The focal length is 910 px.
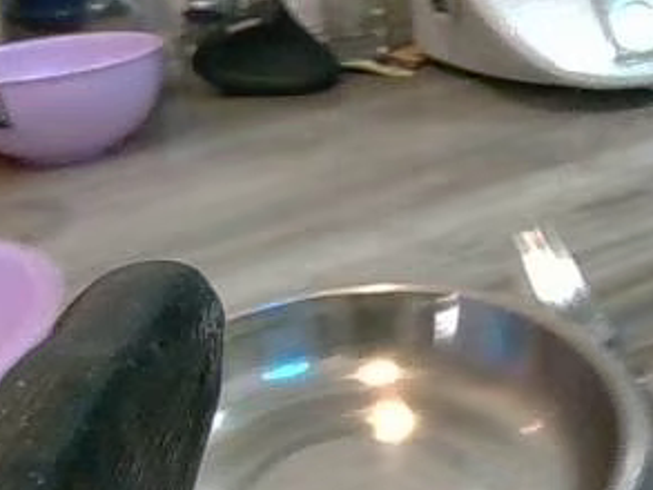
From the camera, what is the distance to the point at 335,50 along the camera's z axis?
763 mm

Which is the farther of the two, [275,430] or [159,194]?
[159,194]

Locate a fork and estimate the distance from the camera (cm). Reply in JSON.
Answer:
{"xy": [556, 275], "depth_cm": 37.5}

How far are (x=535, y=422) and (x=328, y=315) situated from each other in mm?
80

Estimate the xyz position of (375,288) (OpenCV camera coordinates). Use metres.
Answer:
(0.017, 0.015, 0.310)

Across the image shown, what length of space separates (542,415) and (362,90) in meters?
0.456

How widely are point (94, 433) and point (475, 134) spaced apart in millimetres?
515

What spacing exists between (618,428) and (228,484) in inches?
4.44

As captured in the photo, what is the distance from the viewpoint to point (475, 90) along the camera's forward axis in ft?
2.164

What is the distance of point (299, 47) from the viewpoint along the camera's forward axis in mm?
701

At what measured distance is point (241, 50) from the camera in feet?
2.289

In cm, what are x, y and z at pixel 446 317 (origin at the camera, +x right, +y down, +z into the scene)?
(4.0, 2.4, 29.9)

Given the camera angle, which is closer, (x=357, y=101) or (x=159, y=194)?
(x=159, y=194)

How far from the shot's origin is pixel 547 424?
0.867 feet

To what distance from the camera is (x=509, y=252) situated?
1.314 feet

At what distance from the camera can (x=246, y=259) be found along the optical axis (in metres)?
0.432

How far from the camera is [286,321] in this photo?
0.306 metres

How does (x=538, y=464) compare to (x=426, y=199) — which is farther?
(x=426, y=199)
